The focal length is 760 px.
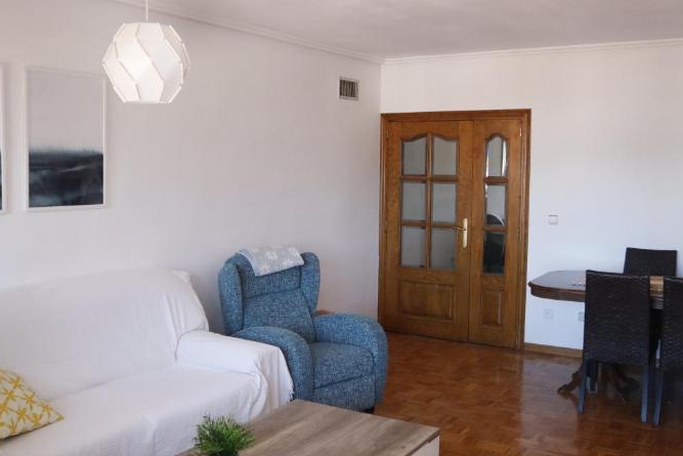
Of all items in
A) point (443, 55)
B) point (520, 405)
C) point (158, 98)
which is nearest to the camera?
point (158, 98)

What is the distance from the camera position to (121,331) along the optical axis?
3.72 meters

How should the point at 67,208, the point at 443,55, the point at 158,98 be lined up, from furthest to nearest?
the point at 443,55 → the point at 67,208 → the point at 158,98

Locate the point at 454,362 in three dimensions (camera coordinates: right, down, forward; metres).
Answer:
(0.84, 1.00, 5.69)

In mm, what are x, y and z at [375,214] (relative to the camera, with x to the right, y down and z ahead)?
(291, -115, 6586)

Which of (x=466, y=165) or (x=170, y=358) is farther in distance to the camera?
(x=466, y=165)

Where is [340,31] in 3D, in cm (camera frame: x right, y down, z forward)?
(-1, -131, 508)

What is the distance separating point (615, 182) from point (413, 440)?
11.2 feet

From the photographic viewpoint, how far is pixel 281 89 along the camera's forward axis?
527cm

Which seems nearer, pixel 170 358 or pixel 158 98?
pixel 158 98

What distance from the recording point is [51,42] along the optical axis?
369 cm

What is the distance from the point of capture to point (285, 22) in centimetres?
474

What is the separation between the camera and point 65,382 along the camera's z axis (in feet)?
11.1

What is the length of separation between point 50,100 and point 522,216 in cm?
374

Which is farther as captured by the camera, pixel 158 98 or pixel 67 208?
pixel 67 208

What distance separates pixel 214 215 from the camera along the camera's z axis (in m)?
4.73

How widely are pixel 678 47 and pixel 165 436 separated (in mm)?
4390

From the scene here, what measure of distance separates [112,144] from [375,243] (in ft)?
10.1

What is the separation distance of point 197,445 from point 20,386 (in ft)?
3.05

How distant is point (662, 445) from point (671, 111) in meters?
2.51

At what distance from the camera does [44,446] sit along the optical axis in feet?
9.10

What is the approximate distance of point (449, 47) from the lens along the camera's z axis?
5.83 meters

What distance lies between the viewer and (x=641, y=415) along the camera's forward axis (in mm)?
4482
